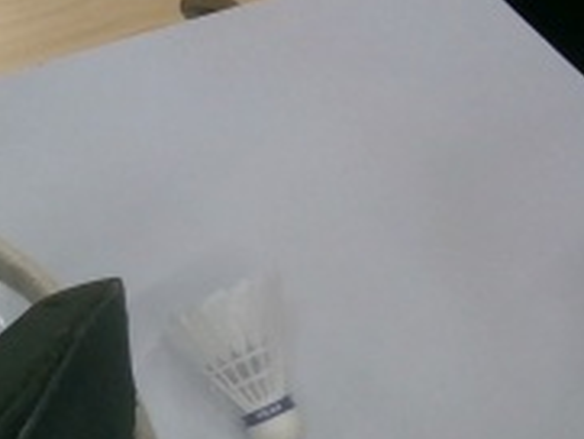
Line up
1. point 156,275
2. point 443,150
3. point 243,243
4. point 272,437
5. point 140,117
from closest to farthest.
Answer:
point 272,437 < point 156,275 < point 243,243 < point 140,117 < point 443,150

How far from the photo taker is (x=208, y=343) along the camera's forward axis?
1.012 feet

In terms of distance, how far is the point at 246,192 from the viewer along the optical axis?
0.41 m

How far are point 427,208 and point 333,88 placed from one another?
0.353 ft

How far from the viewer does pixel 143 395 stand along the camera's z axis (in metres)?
0.32

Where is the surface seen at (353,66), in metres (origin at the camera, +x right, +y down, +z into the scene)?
(0.045, -0.109, 0.511)

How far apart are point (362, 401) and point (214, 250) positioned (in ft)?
0.37

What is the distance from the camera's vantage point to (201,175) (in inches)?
16.14

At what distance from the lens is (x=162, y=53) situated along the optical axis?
0.46 meters

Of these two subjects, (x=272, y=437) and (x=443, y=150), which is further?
(x=443, y=150)

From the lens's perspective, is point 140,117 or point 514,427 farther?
point 140,117

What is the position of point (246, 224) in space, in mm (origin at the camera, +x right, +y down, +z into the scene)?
(-25, 3, 399)

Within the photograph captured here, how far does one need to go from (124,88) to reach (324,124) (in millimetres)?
128

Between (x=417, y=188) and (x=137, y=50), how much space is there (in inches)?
7.84

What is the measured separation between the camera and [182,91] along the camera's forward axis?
443 millimetres

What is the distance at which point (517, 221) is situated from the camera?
473mm

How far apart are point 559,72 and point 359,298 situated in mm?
321

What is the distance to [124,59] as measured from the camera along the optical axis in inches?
17.44

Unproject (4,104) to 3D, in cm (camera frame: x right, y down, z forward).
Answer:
(-15.8, -6.2, 39.6)

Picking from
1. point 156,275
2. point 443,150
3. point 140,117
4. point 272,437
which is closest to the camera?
point 272,437

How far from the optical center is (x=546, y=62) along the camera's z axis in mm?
595

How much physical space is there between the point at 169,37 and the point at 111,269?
0.596 feet

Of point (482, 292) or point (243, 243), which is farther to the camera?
point (482, 292)
